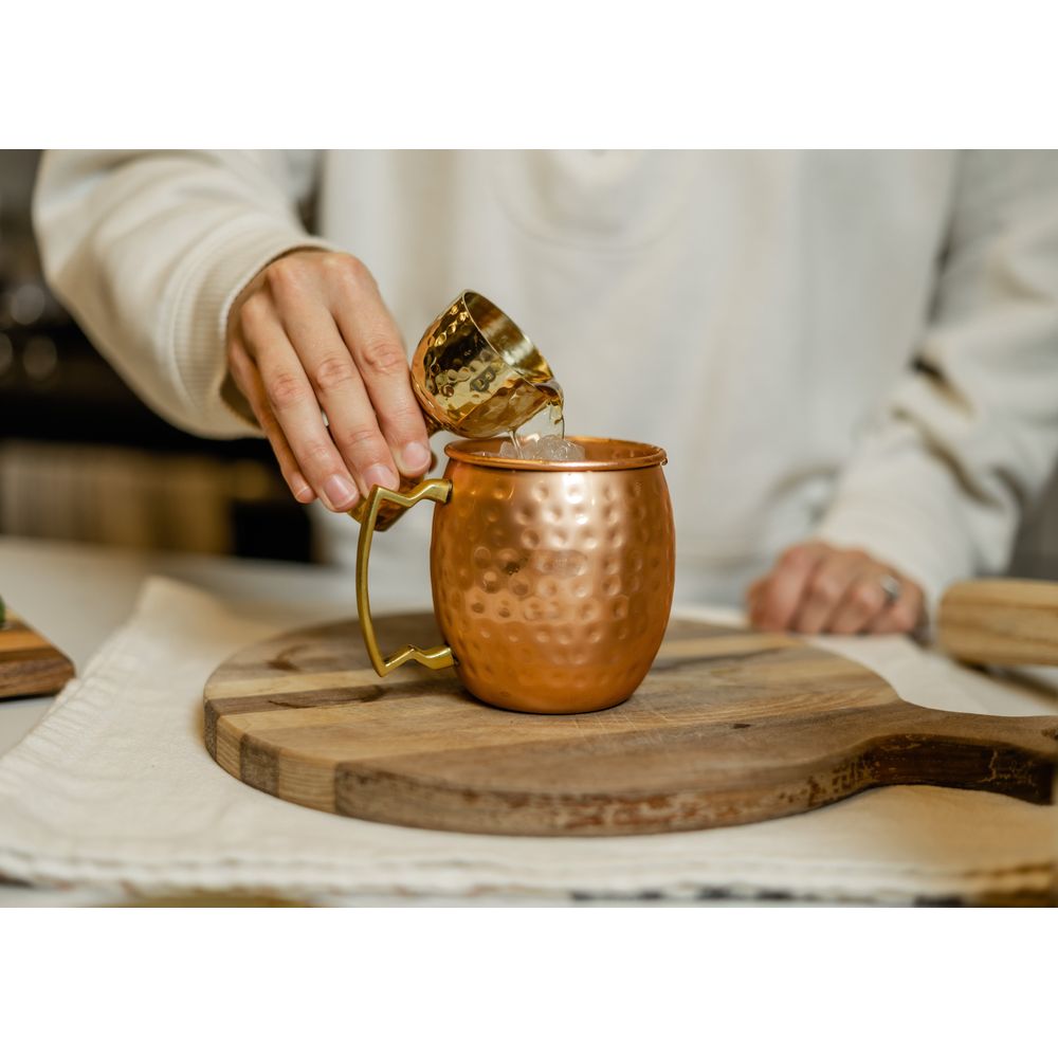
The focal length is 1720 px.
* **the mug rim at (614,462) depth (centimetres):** 61
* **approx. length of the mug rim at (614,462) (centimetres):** 8
